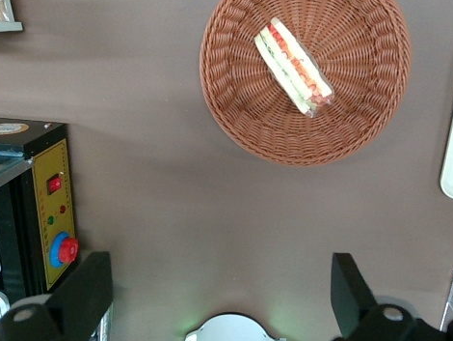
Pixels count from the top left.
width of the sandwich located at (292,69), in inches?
Something like 2.0 inches.
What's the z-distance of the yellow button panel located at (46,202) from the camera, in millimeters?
It's about 570 millimeters away.
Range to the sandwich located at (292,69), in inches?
The sandwich located at (292,69) sits about 19.0 inches away.
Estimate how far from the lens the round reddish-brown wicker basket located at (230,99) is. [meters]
Estimated at 0.575 meters.
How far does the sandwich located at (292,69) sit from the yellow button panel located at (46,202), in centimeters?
About 42.1 centimeters, straight-line.
